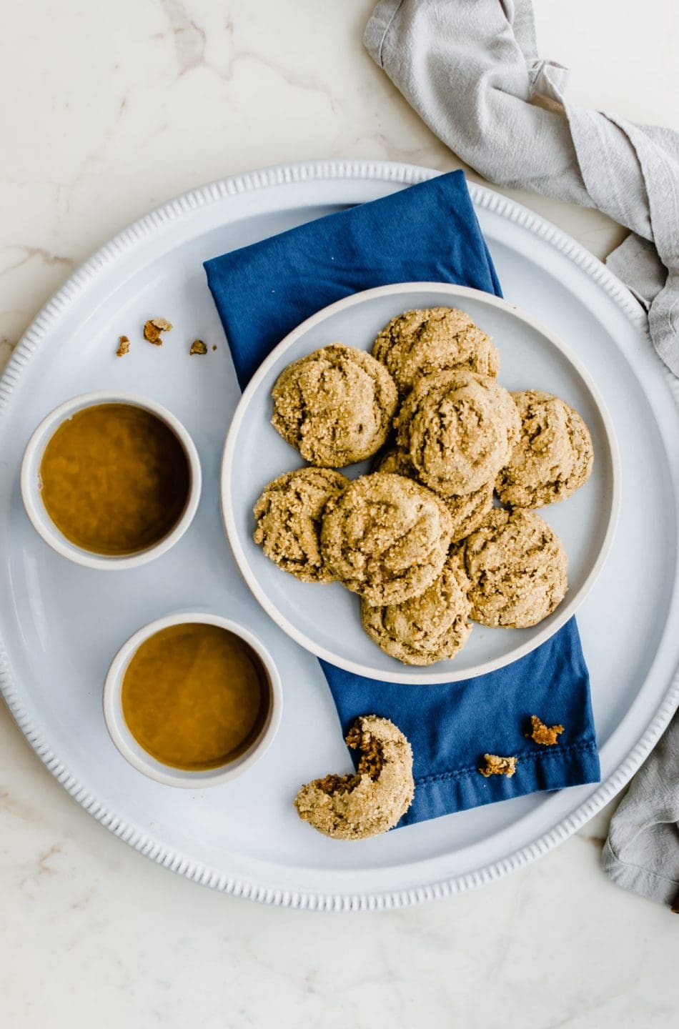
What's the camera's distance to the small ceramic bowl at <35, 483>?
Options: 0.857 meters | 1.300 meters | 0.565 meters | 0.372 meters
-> 0.565 meters
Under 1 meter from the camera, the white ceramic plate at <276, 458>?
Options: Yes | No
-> Yes
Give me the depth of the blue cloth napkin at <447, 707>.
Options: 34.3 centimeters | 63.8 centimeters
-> 63.8 centimeters
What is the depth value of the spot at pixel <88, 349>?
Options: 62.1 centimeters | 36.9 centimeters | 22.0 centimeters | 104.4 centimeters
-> 62.1 centimeters
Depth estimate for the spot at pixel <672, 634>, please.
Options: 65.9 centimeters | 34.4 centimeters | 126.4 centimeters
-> 65.9 centimeters
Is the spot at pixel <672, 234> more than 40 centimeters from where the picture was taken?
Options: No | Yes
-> Yes
